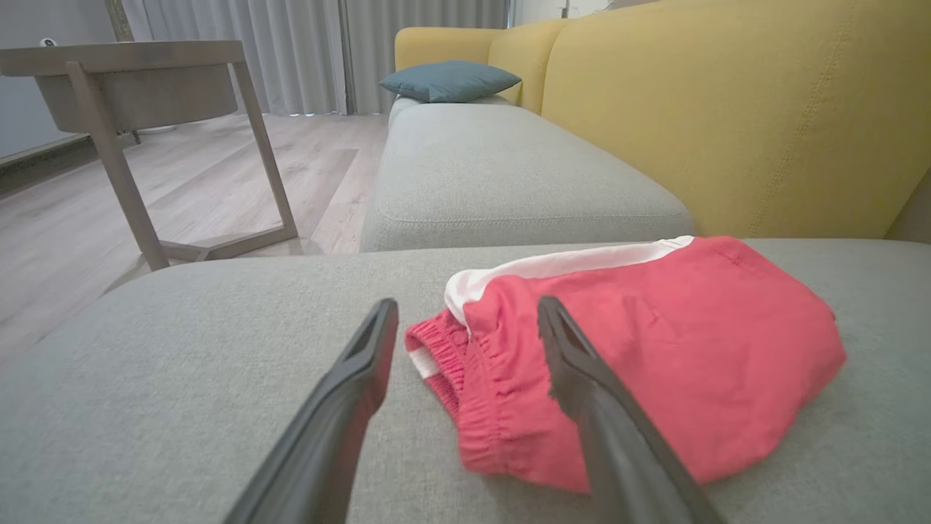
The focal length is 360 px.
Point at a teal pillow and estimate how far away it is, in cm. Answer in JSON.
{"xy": [457, 81], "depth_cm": 147.0}
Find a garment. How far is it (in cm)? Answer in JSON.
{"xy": [709, 330], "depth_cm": 22.1}
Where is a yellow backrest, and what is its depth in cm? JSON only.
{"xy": [754, 99], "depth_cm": 51.7}
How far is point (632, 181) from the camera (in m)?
0.64
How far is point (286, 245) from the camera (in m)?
1.13
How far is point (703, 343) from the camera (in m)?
0.21
